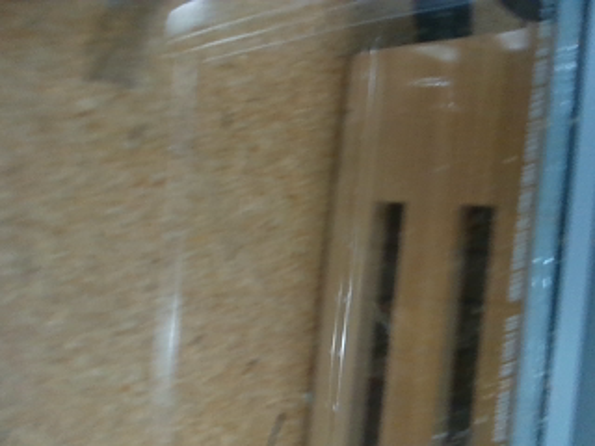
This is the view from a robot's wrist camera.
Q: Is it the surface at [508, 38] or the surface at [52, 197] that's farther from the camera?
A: The surface at [508, 38], I'd say.
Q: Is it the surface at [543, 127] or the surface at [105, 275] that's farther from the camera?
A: The surface at [543, 127], I'd say.
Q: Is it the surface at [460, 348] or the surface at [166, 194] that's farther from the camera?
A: The surface at [460, 348], I'd say.
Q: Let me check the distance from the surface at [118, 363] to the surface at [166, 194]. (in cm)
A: ~3.7 cm
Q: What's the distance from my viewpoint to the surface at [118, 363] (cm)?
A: The camera is 11.8 cm from the surface at [118, 363].
